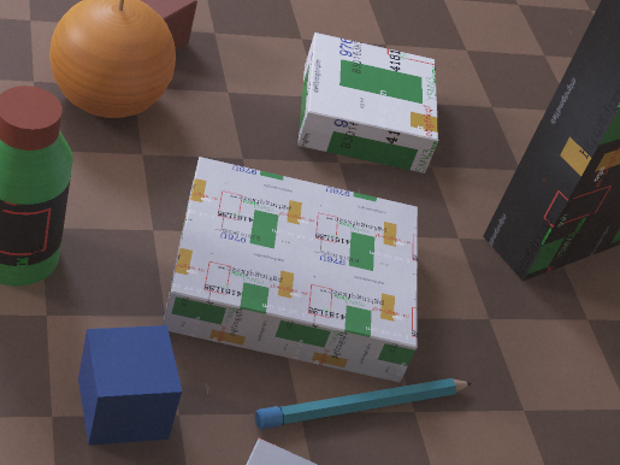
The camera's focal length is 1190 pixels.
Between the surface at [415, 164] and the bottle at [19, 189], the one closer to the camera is the bottle at [19, 189].
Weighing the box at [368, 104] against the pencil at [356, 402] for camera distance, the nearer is the pencil.
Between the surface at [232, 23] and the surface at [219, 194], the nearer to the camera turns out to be the surface at [219, 194].
